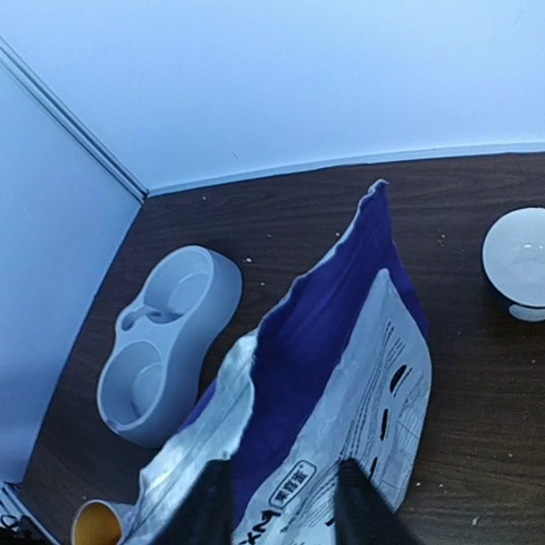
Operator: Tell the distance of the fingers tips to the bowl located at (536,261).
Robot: Looks like 37.4 cm.
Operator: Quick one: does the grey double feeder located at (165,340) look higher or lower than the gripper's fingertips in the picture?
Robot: The grey double feeder located at (165,340) is higher in the picture.
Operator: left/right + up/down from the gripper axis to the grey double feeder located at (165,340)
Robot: Move the gripper 15.0 cm left and 19.2 cm down.
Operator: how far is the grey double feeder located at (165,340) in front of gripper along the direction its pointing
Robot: Looks like 34.6 cm.
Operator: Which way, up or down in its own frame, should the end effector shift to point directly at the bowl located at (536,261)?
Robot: For pointing at the bowl located at (536,261), the required vertical shift in the gripper frame is down.
